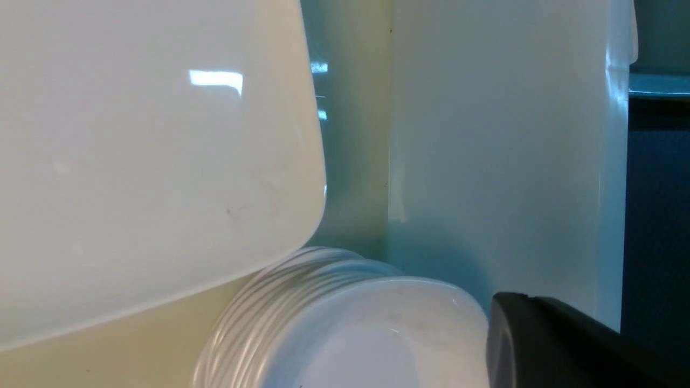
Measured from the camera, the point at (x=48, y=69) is 19 centimetres away.
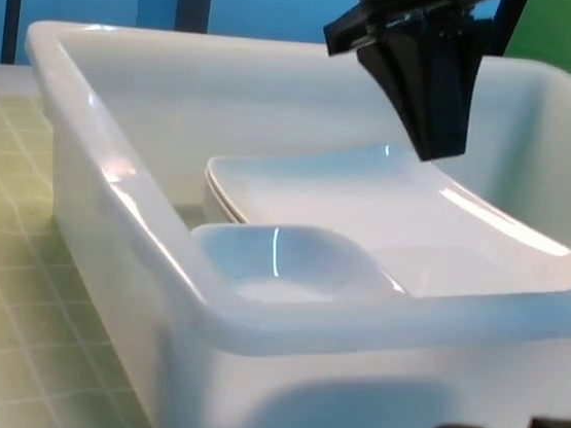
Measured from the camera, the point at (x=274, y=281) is 57 centimetres away.
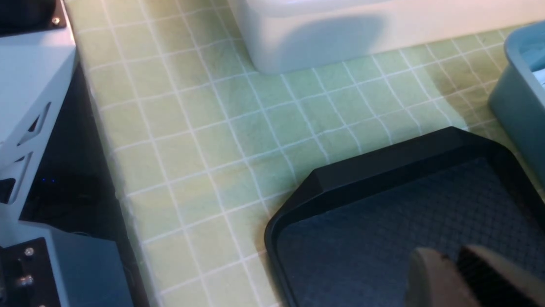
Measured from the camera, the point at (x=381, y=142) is 43 centimetres away.
